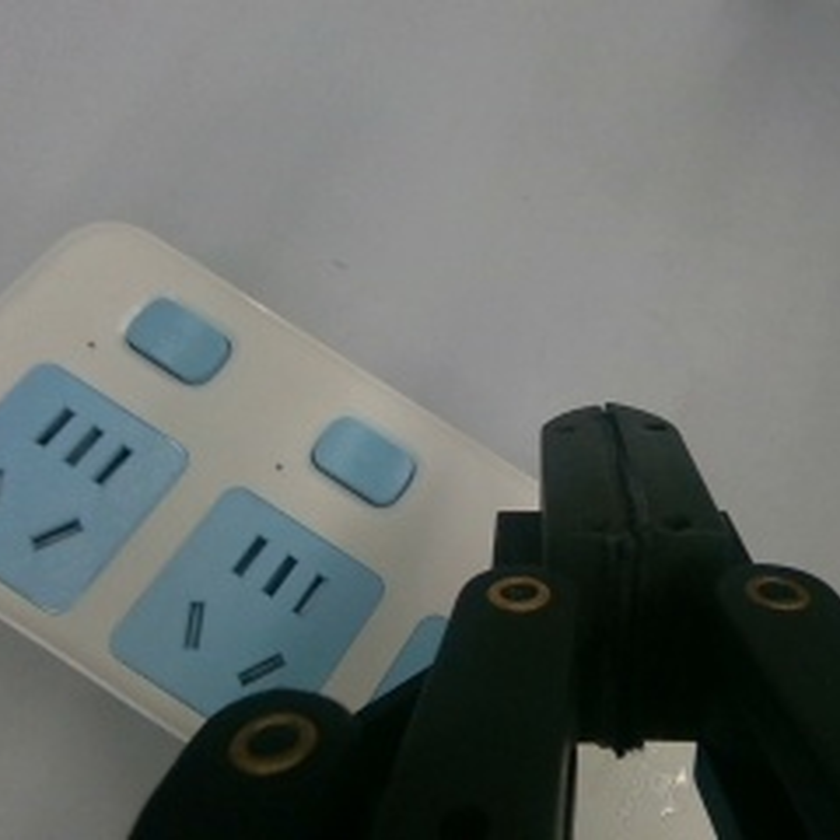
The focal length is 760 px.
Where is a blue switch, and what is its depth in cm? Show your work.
Pixel: (183, 344)
Endpoints: (140, 315), (219, 368)
Size in the image = sqrt((219 - 140)^2 + (368 - 315)^2) = 95 px
Physical size ≈ 1.8 cm
Distance = focal length * physical size / size in the image = 760 * 1.8 / 95 = 14.4 cm
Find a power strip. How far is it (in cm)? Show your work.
Pixel: (201, 505)
Endpoints: (70, 660), (290, 328)
Size in the image = sqrt((290 - 70)^2 + (660 - 328)^2) = 398 px
Physical size ≈ 6.9 cm
Distance = focal length * physical size / size in the image = 760 * 6.9 / 398 = 13.2 cm
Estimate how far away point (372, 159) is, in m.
0.199
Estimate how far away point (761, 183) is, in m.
0.217
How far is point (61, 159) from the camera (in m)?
0.184
